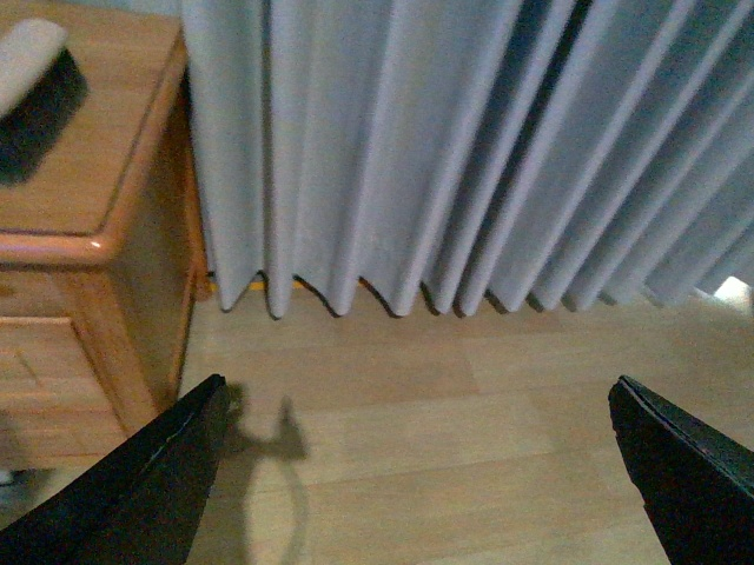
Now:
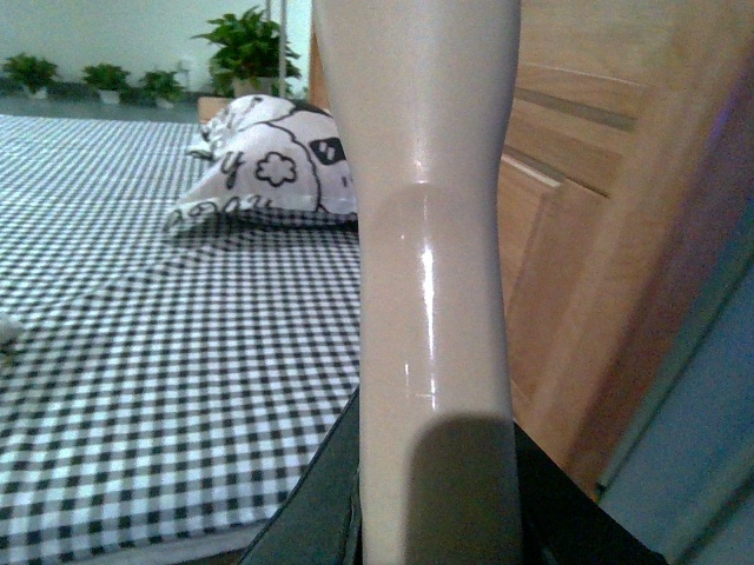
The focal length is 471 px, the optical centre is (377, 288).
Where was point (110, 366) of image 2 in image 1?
out of view
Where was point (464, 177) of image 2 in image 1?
moved
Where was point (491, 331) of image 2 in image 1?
moved
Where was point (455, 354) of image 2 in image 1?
moved
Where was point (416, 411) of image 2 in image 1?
moved
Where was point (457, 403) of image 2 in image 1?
moved
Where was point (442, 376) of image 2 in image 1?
moved
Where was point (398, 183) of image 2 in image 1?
moved
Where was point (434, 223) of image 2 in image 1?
moved
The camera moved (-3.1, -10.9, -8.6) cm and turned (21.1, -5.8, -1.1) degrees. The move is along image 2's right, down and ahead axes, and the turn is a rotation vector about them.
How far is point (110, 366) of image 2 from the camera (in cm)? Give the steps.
Same point in image 1: out of view, so can't triangulate
Depth ≈ 52.9 cm
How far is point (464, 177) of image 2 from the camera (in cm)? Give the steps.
Same point in image 1: it moved, so can't triangulate
Depth ≈ 8.2 cm
